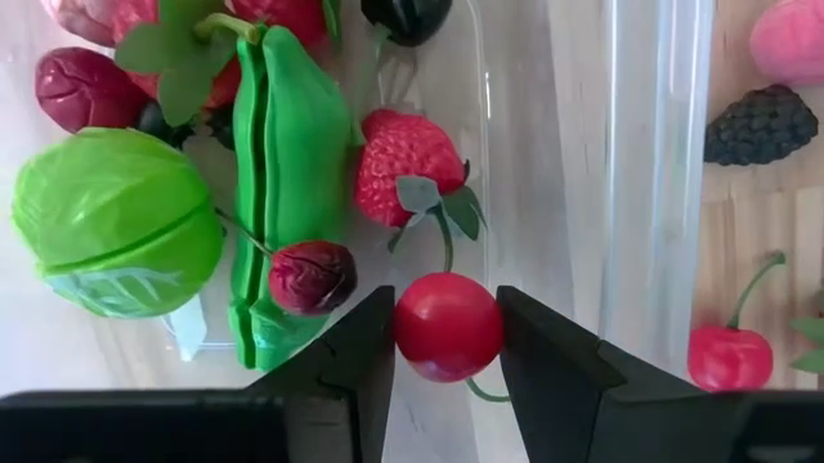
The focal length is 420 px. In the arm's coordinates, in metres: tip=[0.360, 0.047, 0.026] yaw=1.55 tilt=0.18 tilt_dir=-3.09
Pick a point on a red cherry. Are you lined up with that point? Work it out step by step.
Red cherry: at (447, 326)
Where the gripper would land: (453, 307)
Offset right in the picture ≈ -0.003 m
Offset up in the picture ≈ 0.003 m
Picture right, in the arm's axes = (cos(yaw), sin(yaw)) = (cos(1.55), sin(1.55)) = (0.021, 1.000)
Picture up, in the arm's axes = (-sin(yaw), cos(yaw)) = (-1.000, 0.021)
Move = offset right × picture right + offset up × picture up = -0.003 × (0.021, 1.000) + 0.003 × (-1.000, 0.021) = (-0.003, -0.003) m
Target = tip + move = (0.360, 0.047) + (-0.003, -0.003) = (0.357, 0.044) m
Length of the move = √((-0.003)² + (-0.003)²) = 0.004 m
Lined up (within 0.02 m)? 0.004 < 0.02, so yes
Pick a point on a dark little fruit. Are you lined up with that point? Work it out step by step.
Dark little fruit: at (310, 277)
Where the gripper would land: (453, 307)
Offset right in the picture ≈ -0.036 m
Offset up in the picture ≈ 0.009 m
Picture right, in the arm's axes = (cos(yaw), sin(yaw)) = (cos(1.55), sin(1.55)) = (0.021, 1.000)
Picture up, in the arm's axes = (-sin(yaw), cos(yaw)) = (-1.000, 0.021)
Move = offset right × picture right + offset up × picture up = -0.036 × (0.021, 1.000) + 0.009 × (-1.000, 0.021) = (-0.010, -0.036) m
Target = tip + move = (0.360, 0.047) + (-0.010, -0.036) = (0.350, 0.011) m
Length of the move = √((-0.010)² + (-0.036)²) = 0.037 m
Lined up (within 0.02 m)? 0.037 ≥ 0.02, so no
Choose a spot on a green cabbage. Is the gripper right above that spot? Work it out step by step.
Green cabbage: at (116, 219)
Where the gripper would land: (453, 307)
Offset right in the picture ≈ -0.081 m
Offset up in the picture ≈ 0.024 m
Picture right, in the arm's axes = (cos(yaw), sin(yaw)) = (cos(1.55), sin(1.55)) = (0.021, 1.000)
Picture up, in the arm's axes = (-sin(yaw), cos(yaw)) = (-1.000, 0.021)
Move = offset right × picture right + offset up × picture up = -0.081 × (0.021, 1.000) + 0.024 × (-1.000, 0.021) = (-0.026, -0.080) m
Target = tip + move = (0.360, 0.047) + (-0.026, -0.080) = (0.334, -0.033) m
Length of the move = √((-0.026)² + (-0.080)²) = 0.084 m
Lined up (within 0.02 m)? 0.084 ≥ 0.02, so no
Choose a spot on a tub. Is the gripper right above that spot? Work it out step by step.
Tub: at (650, 154)
Where the gripper would land: (453, 307)
Offset right in the picture ≈ 0.066 m
Offset up in the picture ≈ 0.040 m
Picture right, in the arm's axes = (cos(yaw), sin(yaw)) = (cos(1.55), sin(1.55)) = (0.021, 1.000)
Picture up, in the arm's axes = (-sin(yaw), cos(yaw)) = (-1.000, 0.021)
Move = offset right × picture right + offset up × picture up = 0.066 × (0.021, 1.000) + 0.040 × (-1.000, 0.021) = (-0.039, 0.067) m
Target = tip + move = (0.360, 0.047) + (-0.039, 0.067) = (0.321, 0.114) m
Length of the move = √((-0.039)² + 0.067²) = 0.078 m
Lined up (within 0.02 m)? 0.078 ≥ 0.02, so no
